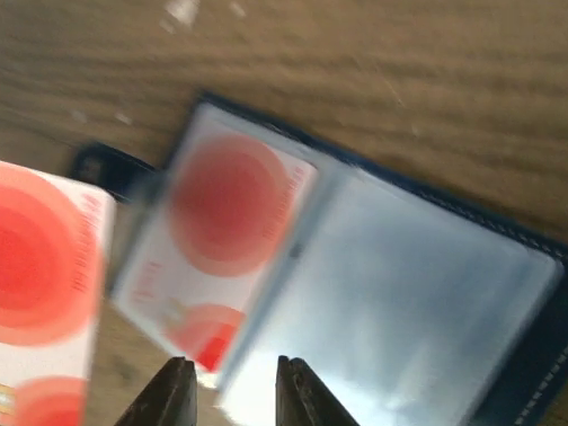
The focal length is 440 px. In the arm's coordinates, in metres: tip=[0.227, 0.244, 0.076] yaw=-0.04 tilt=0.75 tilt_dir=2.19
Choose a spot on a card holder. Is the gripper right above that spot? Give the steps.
Card holder: pixel (440, 316)
Where the gripper would land: (320, 351)
Offset right in the picture ≈ 0.035 m
Offset up in the picture ≈ 0.013 m
Picture right, in the arm's axes = (cos(yaw), sin(yaw)) = (cos(-0.04), sin(-0.04)) = (0.999, -0.040)
Picture up, in the arm's axes = (-sin(yaw), cos(yaw)) = (0.040, 0.999)
Move = offset right · picture right + offset up · picture up = 0.035 · (0.999, -0.040) + 0.013 · (0.040, 0.999) = (0.035, 0.012) m
New position = tip + move = (0.227, 0.244) + (0.035, 0.012) = (0.262, 0.256) m
Length of the move = √(0.035² + 0.012²) = 0.037 m
Lined up (within 0.02 m)? 0.037 ≥ 0.02, so no
